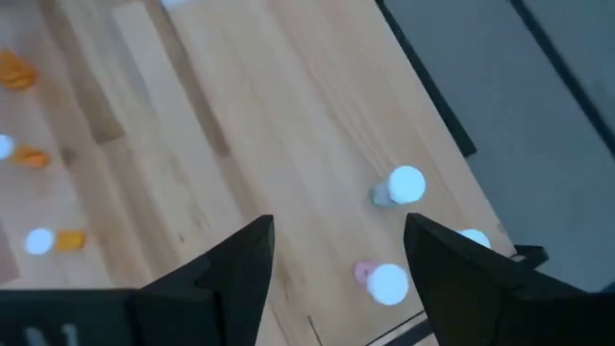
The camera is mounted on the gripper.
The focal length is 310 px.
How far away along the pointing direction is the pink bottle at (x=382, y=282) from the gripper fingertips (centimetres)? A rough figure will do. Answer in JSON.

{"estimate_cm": 7}

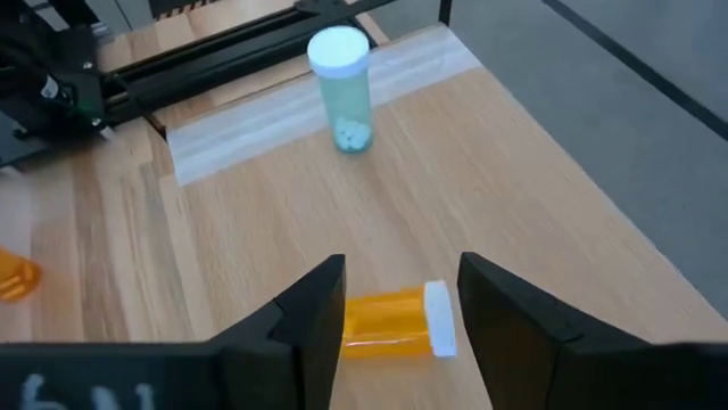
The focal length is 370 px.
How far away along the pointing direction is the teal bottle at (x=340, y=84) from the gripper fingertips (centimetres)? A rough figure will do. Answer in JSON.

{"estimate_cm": 8}

